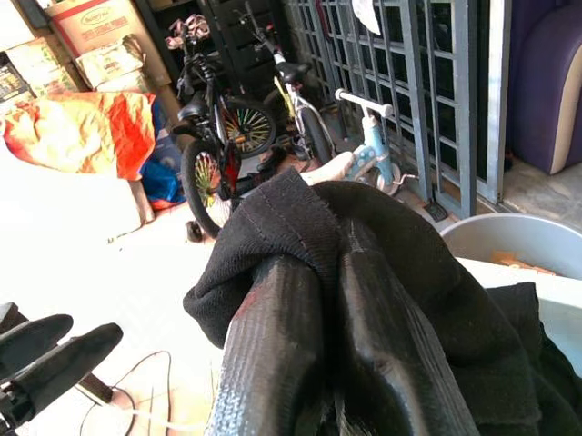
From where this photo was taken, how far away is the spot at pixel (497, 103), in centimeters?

103.4 cm

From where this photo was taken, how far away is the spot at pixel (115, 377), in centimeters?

118.0 cm

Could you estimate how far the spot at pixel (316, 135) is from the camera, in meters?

1.420 m

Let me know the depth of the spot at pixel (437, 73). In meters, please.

1.076 m

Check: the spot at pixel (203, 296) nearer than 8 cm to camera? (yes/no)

No

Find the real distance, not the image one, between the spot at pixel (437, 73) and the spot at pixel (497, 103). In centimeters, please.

18.6 cm

